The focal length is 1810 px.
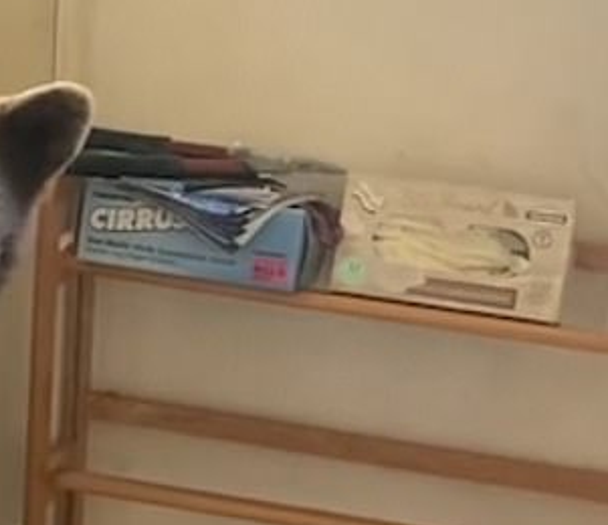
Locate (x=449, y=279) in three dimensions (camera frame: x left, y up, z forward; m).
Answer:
(-0.16, -0.02, 1.96)

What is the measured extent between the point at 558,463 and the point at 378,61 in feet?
1.74

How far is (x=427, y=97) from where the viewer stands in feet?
6.82

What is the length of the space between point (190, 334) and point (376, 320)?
276 millimetres

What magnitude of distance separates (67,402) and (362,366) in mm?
365

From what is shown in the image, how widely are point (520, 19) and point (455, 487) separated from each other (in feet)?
1.90

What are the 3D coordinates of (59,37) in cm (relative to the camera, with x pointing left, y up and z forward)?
(28, 26, 209)

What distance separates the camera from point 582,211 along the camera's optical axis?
208 centimetres

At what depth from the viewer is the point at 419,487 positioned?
2.23m

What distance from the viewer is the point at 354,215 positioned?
1.98 m

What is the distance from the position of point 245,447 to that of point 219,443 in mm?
34

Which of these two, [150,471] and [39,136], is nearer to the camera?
[39,136]

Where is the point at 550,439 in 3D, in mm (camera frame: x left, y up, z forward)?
(-292, -210, 2186)

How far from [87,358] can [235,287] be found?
1.08 ft

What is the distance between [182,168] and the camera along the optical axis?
197cm

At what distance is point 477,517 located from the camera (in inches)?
87.8

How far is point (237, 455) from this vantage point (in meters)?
2.26

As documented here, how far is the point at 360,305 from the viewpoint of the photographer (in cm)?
196

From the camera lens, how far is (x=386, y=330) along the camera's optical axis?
7.10 ft
